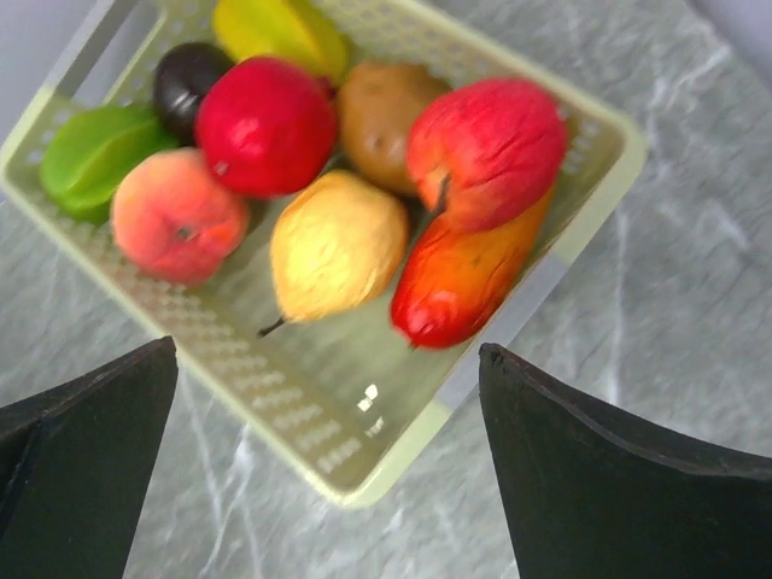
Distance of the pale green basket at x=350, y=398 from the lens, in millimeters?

about 317 millimeters

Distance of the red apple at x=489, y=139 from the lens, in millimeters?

about 209 millimeters

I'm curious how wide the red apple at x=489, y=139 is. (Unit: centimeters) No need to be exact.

about 7 centimeters

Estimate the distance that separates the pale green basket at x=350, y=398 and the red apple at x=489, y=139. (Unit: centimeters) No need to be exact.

about 18 centimeters

